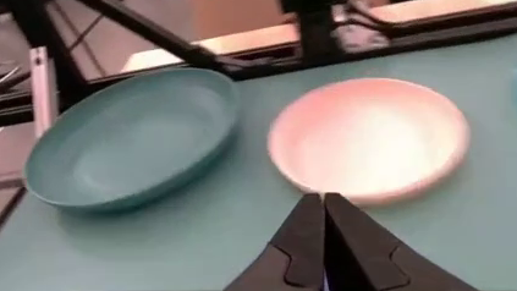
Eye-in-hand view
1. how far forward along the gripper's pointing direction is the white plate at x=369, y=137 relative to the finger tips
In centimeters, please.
29.3 centimeters
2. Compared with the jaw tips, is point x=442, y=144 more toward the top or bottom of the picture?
Top
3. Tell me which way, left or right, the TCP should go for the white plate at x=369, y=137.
Right
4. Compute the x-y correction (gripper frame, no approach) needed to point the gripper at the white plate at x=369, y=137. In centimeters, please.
Right by 8.1 centimeters, down by 7.2 centimeters
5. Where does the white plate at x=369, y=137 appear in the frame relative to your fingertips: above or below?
Above
